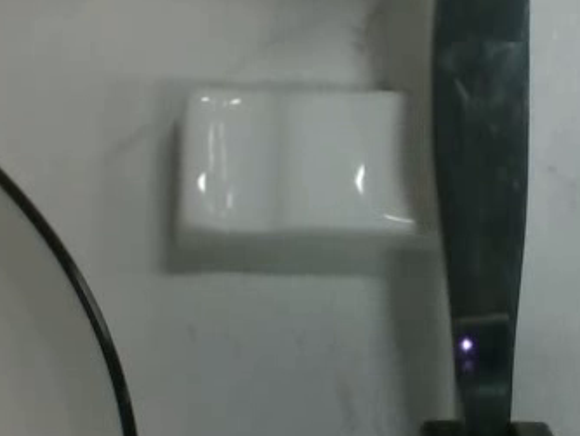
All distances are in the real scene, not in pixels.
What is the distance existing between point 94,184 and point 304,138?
4.7 cm

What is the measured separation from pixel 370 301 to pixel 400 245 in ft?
0.05

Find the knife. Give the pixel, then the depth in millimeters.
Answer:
(483, 136), 181 millimeters

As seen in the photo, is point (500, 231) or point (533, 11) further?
point (533, 11)

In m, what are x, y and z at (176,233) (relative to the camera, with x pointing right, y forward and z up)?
(-0.024, 0.225, -0.003)

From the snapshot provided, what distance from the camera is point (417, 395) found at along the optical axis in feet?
0.71

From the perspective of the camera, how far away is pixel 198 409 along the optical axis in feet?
0.71

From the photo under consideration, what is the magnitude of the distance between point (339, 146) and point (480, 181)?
0.04 meters

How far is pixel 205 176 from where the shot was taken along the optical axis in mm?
214

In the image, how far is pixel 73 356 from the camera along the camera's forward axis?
0.22m

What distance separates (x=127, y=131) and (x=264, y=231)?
0.136 feet

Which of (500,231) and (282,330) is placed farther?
(282,330)

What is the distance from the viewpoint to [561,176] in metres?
0.23

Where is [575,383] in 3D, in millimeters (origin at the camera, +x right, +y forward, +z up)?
(60, 218, -35)

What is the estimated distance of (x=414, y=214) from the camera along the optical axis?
211mm

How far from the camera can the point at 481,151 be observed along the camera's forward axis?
0.593ft

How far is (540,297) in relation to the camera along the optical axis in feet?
0.73

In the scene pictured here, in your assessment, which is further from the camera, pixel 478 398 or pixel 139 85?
pixel 139 85
